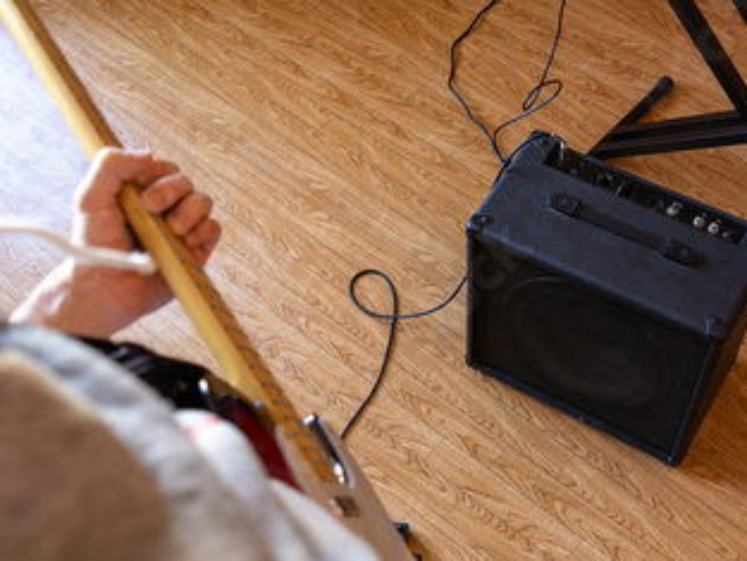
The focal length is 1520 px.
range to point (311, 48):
9 feet
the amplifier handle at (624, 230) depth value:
7 feet
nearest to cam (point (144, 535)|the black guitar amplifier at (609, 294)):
Point (144, 535)
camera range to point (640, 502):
7 feet
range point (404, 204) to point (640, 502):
2 feet
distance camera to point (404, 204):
9 feet
